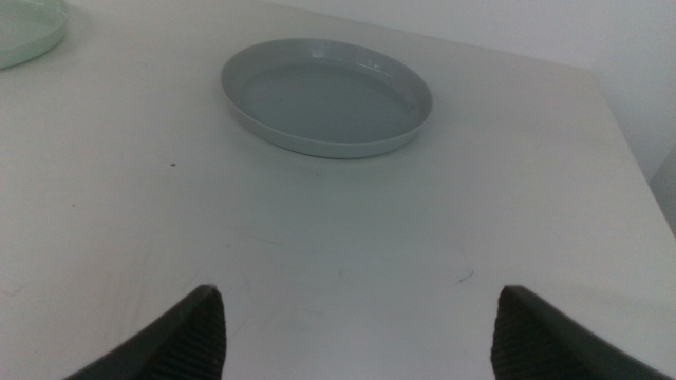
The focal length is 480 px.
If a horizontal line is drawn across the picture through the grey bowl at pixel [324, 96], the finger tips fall below it.
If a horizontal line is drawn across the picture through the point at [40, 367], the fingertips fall above it.
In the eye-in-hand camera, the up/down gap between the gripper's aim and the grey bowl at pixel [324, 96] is 4 mm up.
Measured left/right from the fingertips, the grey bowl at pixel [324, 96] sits 19 mm to the left.
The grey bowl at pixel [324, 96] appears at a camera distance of 437 mm.
